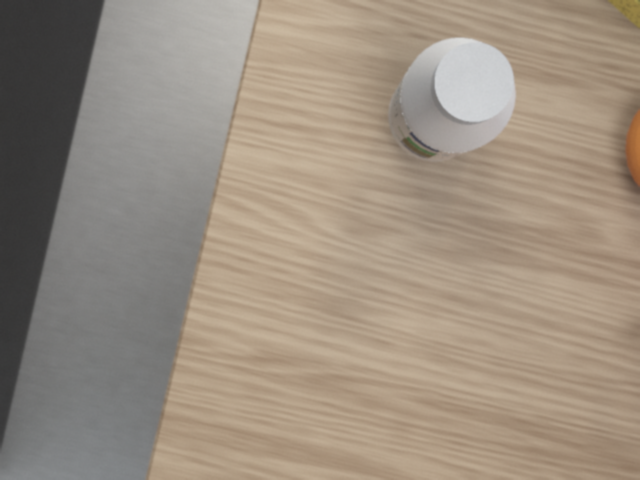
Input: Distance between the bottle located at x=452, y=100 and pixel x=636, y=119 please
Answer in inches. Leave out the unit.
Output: 5.3
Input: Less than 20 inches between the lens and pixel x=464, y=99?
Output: yes
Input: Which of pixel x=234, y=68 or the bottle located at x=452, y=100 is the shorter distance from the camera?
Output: bottle located at x=452, y=100
